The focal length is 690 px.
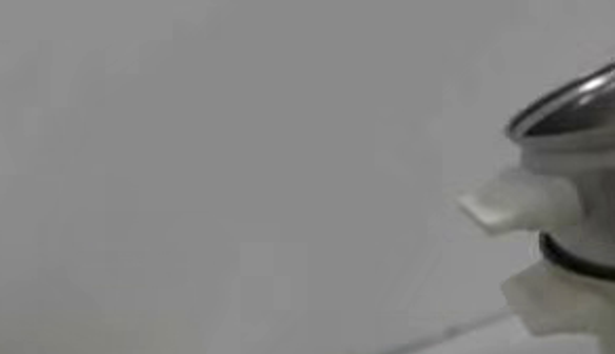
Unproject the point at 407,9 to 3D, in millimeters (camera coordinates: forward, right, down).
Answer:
(683, 93, -158)

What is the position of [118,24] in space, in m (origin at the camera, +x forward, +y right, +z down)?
(0.684, -0.188, -0.150)

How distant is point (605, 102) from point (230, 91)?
0.349 meters

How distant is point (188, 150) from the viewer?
69.9 cm

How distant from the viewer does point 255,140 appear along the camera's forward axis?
698 millimetres

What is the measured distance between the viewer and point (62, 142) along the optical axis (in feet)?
2.289

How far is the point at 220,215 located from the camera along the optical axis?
27.85 inches

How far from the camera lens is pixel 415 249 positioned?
2.340 feet

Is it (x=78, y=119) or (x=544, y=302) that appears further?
(x=78, y=119)

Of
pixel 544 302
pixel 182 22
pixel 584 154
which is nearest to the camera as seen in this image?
pixel 584 154

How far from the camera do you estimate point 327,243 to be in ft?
2.335

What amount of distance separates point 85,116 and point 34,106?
0.054 metres

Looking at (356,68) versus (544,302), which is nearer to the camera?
(544,302)

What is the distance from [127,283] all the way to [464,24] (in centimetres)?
42.6

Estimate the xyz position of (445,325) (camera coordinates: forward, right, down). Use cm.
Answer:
(72.3, 14.2, 15.4)

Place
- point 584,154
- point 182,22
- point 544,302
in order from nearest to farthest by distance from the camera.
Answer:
point 584,154
point 544,302
point 182,22

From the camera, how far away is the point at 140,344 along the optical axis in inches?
28.53

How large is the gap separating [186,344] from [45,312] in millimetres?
158

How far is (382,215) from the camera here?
27.89 inches

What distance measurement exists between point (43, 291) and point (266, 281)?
0.242 metres

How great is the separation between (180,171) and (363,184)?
0.186 metres

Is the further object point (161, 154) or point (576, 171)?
point (161, 154)

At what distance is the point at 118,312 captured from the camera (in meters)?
0.720
